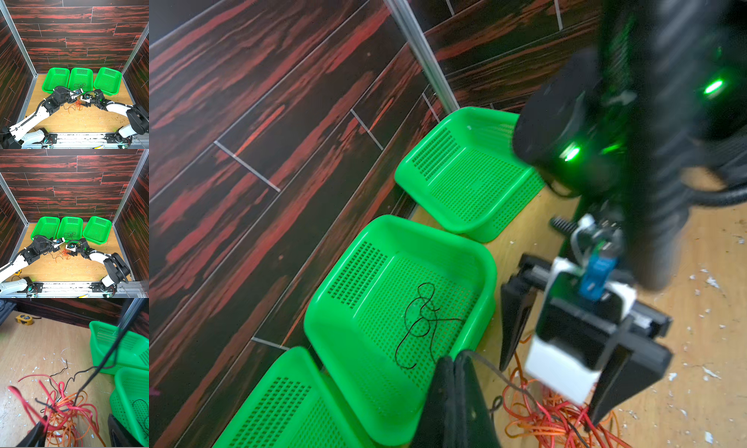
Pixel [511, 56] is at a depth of 61.8 cm.
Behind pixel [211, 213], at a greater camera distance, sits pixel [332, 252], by 15.7 cm.
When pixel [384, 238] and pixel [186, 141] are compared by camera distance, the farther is pixel [384, 238].
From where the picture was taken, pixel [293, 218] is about 49.5 cm away.
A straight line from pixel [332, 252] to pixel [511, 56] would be 60.7 cm long.
